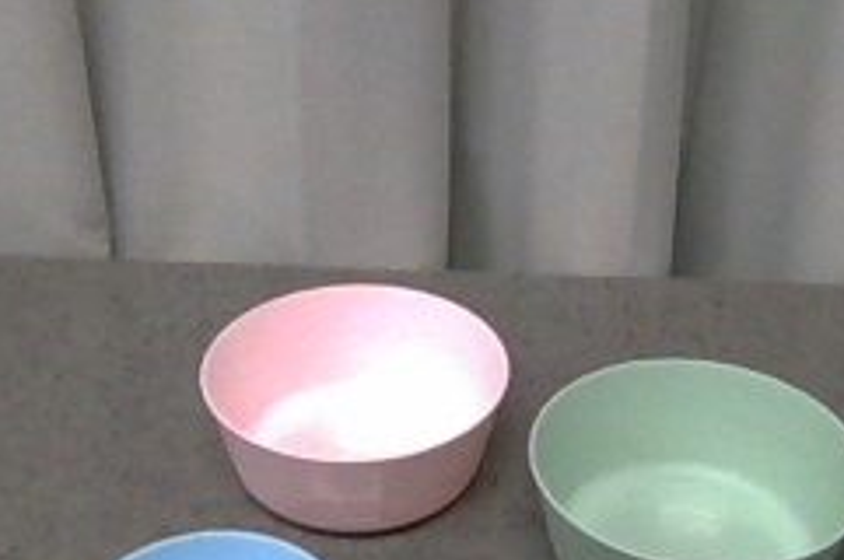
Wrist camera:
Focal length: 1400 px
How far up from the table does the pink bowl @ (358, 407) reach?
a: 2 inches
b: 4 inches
a: 2 inches
